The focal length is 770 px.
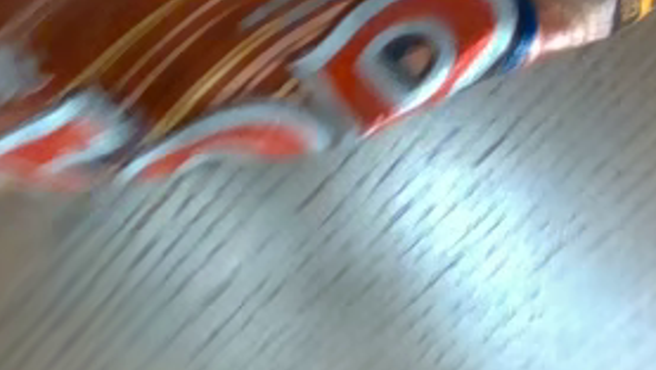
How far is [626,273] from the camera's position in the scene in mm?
193

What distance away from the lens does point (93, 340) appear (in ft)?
0.560

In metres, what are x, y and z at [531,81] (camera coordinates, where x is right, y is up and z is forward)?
(0.042, 0.021, 0.159)

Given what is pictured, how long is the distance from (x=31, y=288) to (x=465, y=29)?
0.103 m

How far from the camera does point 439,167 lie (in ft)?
0.541

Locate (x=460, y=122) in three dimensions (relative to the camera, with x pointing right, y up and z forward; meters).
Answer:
(0.027, 0.013, 0.160)

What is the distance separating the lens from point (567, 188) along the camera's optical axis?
175 millimetres

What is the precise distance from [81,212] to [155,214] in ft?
0.048

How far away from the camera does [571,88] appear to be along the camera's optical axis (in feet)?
0.531

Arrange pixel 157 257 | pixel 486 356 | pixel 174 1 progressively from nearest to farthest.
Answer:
pixel 174 1 → pixel 157 257 → pixel 486 356

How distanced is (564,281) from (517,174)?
37 mm

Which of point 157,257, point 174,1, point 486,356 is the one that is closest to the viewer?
point 174,1

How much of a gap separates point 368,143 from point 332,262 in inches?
1.20

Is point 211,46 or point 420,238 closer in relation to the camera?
point 211,46

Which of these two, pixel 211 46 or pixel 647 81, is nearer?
pixel 211 46

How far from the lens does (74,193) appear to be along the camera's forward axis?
151mm

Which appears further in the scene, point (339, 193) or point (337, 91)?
point (339, 193)

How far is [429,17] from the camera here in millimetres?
122

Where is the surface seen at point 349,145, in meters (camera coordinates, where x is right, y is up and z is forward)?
(0.004, 0.008, 0.158)

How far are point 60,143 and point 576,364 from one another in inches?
5.85

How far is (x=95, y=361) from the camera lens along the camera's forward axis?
17.4cm

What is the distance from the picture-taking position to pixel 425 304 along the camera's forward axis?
185mm

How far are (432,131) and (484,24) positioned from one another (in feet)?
0.127
